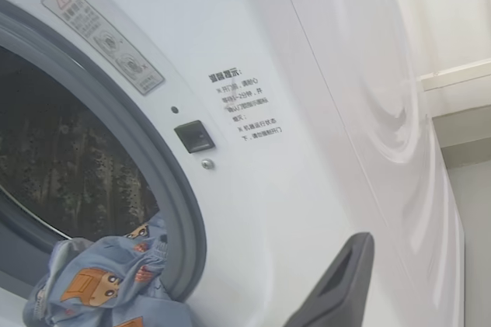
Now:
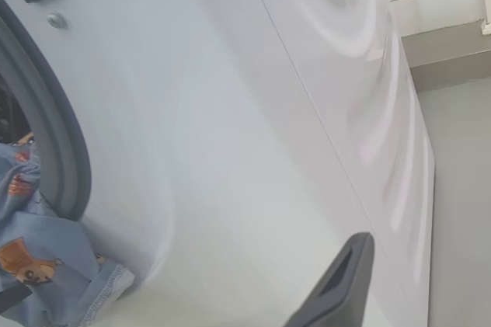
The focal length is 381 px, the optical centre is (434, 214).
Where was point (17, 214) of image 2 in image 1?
[139, 297]
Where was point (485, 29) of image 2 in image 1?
out of view
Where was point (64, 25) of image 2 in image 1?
[213, 167]
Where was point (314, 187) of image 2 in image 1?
[382, 280]
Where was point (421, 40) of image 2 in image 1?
[449, 122]
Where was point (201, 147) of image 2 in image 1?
[301, 251]
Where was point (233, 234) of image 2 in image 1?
hidden
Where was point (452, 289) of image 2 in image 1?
out of view
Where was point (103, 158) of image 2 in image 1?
[218, 255]
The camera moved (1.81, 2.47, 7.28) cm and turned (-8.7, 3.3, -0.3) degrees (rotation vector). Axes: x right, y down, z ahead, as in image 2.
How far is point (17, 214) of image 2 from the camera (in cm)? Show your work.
Same point in image 1: (139, 297)
Lens distortion: too large to triangulate
Depth ≈ 28.8 cm
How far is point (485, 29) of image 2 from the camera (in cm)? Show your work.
Same point in image 1: out of view, so can't triangulate
Depth ≈ 105.6 cm
